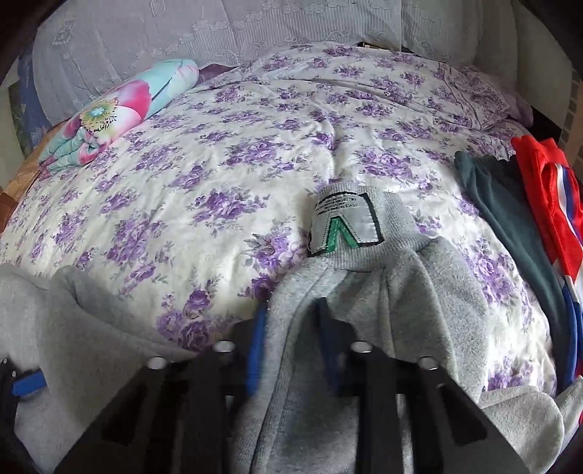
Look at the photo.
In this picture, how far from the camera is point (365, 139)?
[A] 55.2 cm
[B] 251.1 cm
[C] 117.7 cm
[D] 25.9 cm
D
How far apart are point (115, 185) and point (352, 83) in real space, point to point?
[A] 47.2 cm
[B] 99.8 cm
A
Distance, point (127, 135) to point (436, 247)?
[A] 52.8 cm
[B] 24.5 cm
A
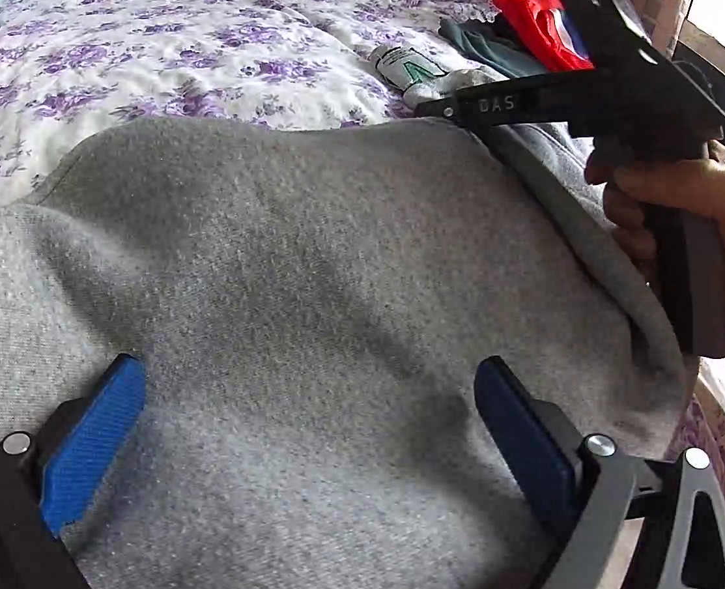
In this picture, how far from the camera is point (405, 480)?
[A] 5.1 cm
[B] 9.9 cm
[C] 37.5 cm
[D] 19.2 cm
B
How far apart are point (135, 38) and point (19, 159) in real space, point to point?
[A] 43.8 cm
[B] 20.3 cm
B
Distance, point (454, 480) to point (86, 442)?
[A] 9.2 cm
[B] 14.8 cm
A
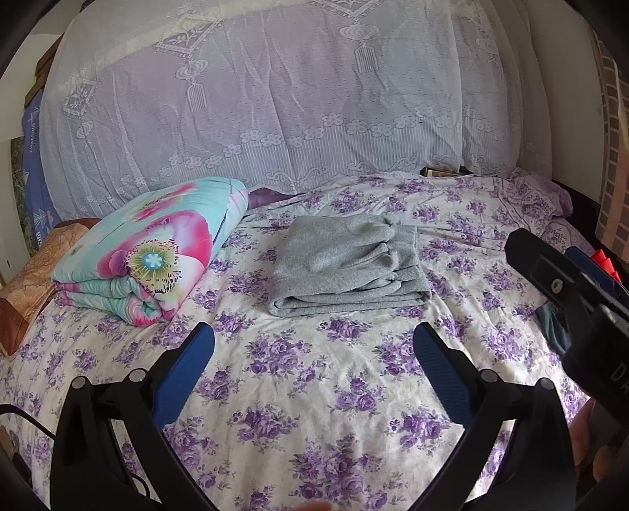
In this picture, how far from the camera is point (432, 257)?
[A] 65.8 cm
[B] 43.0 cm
B
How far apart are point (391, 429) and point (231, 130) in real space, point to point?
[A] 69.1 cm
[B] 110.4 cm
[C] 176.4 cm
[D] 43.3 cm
A
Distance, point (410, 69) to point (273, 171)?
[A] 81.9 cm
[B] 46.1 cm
B
